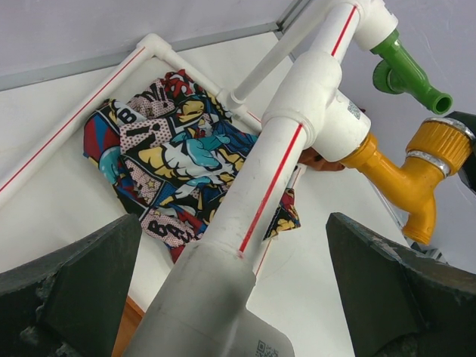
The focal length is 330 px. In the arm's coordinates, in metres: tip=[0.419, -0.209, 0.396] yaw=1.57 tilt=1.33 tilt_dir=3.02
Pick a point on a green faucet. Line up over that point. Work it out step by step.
Green faucet: at (400, 77)
Where the gripper would land: (232, 217)
Error right in the image ≈ 0.193 m
Error up in the image ≈ 0.172 m
Image right, in the arm's axes = (cos(yaw), sin(yaw)) = (cos(1.57), sin(1.57)) = (0.001, 1.000)
Image up, in the arm's axes = (-sin(yaw), cos(yaw)) = (-1.000, 0.001)
Move = error right × image right + error up × image up = 0.193 × (0.001, 1.000) + 0.172 × (-1.000, 0.001) = (-0.172, 0.193) m
Target = tip + move = (0.419, -0.209) + (-0.172, 0.193) = (0.247, -0.016) m
Distance to move = √((-0.172)² + 0.193²) = 0.259 m
Lined up before moving (within 0.02 m)? 0.259 ≥ 0.02, so no
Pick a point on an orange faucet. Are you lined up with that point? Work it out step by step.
Orange faucet: at (440, 146)
Where the gripper would land: (232, 217)
Error right in the image ≈ 0.151 m
Error up in the image ≈ 0.065 m
Image right, in the arm's axes = (cos(yaw), sin(yaw)) = (cos(1.57), sin(1.57)) = (0.001, 1.000)
Image up, in the arm's axes = (-sin(yaw), cos(yaw)) = (-1.000, 0.001)
Move = error right × image right + error up × image up = 0.151 × (0.001, 1.000) + 0.065 × (-1.000, 0.001) = (-0.065, 0.151) m
Target = tip + move = (0.419, -0.209) + (-0.065, 0.151) = (0.354, -0.058) m
Distance to move = √((-0.065)² + 0.151²) = 0.164 m
Lined up (within 0.02 m)? 0.164 ≥ 0.02, so no
